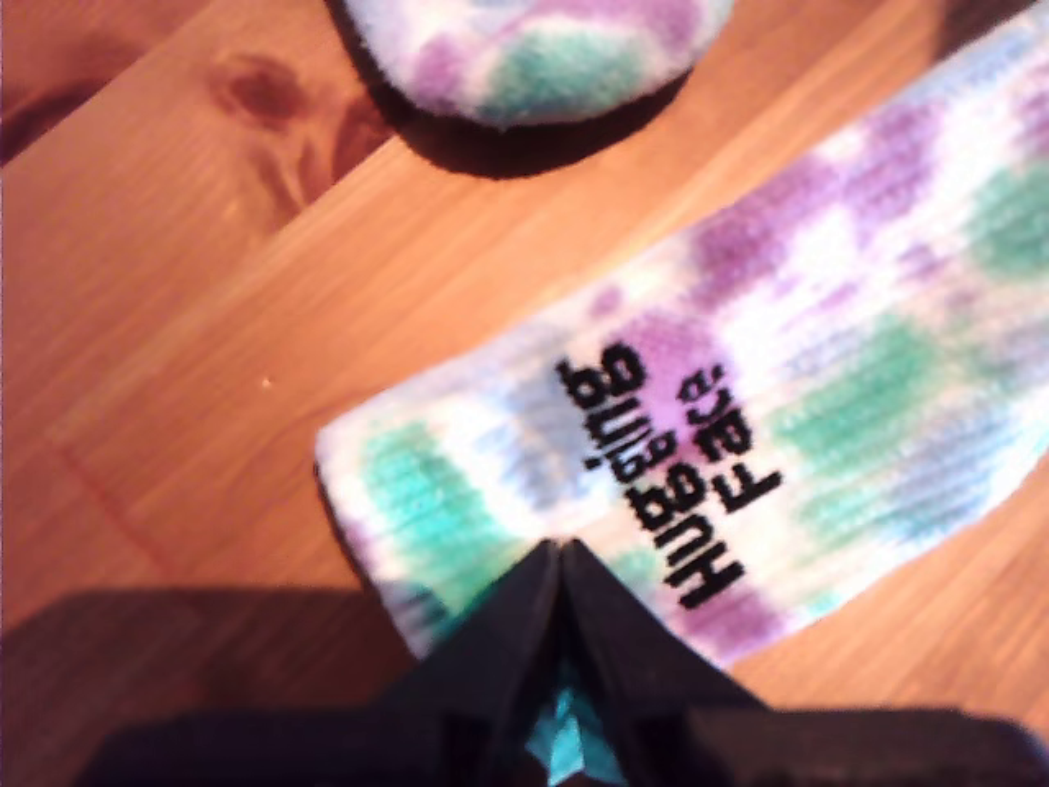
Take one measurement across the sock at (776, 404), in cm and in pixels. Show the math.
Physical size ~ 6.5 cm
Edge pixels: (676, 235), (879, 576)
Size in pixels = sqrt((879 - 676)**2 + (576 - 235)**2) = 397 px
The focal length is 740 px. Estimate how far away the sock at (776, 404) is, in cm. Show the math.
Distance from the camera = focal length * physical size / size in pixels = 740 * 6.5 / 397 = 12.1 cm
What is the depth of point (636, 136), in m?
0.128
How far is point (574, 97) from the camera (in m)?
0.127
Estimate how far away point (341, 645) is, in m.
0.120
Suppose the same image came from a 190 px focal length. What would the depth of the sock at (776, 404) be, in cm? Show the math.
Distance from the camera = focal length * physical size / size in pixels = 190 * 6.5 / 397 = 3.1 cm
